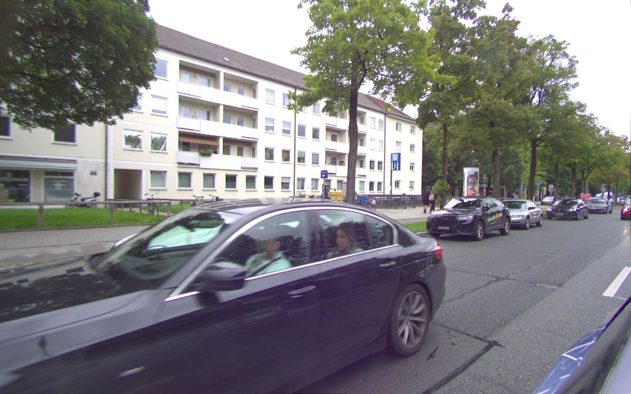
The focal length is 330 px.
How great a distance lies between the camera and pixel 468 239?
36.9 ft

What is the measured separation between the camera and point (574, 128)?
71.3ft

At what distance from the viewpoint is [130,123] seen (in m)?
25.2

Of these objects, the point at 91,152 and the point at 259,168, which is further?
the point at 259,168

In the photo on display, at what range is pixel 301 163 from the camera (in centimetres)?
3689

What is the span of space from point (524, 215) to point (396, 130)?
36041 millimetres

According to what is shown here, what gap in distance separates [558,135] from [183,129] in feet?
95.3

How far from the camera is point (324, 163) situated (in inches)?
1551

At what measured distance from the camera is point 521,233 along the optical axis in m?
13.2

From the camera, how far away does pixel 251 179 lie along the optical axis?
3397 cm

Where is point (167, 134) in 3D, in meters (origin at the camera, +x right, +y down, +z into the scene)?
(-11.91, -4.67, 27.08)

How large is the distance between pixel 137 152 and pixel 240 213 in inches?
1043

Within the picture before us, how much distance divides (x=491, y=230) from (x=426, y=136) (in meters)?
49.5

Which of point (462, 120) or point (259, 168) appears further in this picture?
point (259, 168)

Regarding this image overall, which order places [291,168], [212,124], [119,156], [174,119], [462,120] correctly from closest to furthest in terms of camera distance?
[462,120] < [119,156] < [174,119] < [212,124] < [291,168]

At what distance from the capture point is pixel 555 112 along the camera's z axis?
23648 mm

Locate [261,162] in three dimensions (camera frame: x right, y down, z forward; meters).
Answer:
(-5.05, -3.01, 33.32)

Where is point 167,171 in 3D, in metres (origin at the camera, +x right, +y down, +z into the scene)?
(-11.98, -1.70, 27.10)

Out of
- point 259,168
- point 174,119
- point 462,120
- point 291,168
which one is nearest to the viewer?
point 462,120

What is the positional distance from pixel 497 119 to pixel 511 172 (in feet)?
119

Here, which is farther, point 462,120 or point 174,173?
point 174,173

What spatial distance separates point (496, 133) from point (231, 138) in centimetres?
2264

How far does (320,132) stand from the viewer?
3895 cm
